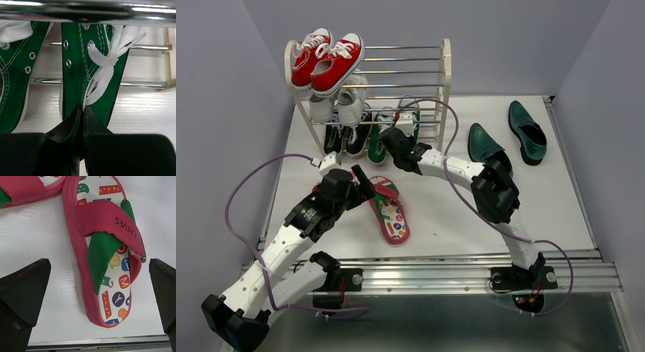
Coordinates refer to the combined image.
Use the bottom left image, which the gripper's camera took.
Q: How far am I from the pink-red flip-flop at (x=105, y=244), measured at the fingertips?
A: 7.4 centimeters
